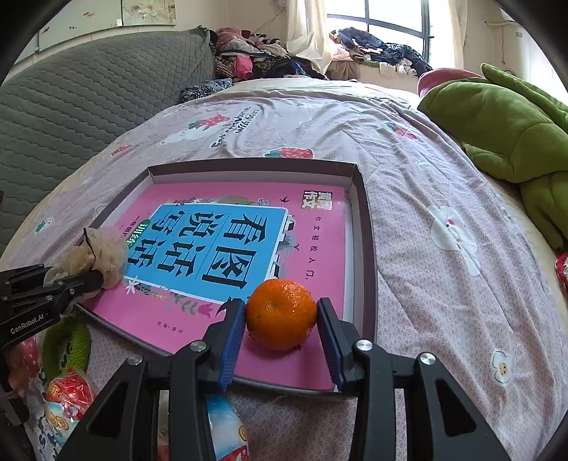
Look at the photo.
The camera's distance to point 314,147 comes out to 322 mm.
The camera's distance to point 269,168 comes out to 249 mm.
The camera's distance to point 389,172 comes out to 263 mm.
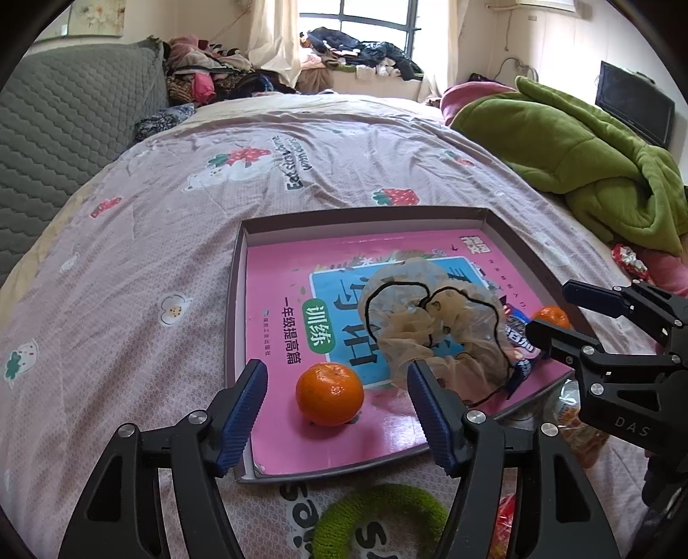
The camera's distance to point 143,186 comes out to 345 mm.
The camera's distance to point 559,264 comes out to 272 mm.
The camera's distance to point 257,394 comes out to 102 mm.
